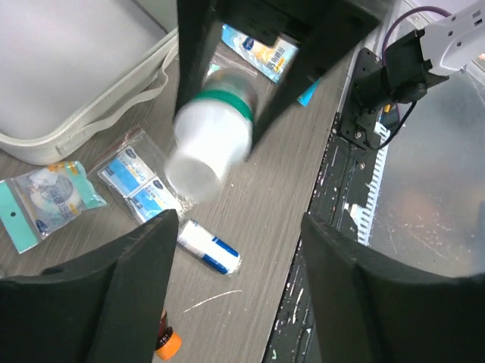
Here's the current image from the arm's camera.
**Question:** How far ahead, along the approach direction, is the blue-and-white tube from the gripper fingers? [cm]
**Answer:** approx. 8.9 centimeters

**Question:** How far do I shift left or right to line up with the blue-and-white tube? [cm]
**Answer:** left 4.6 centimeters

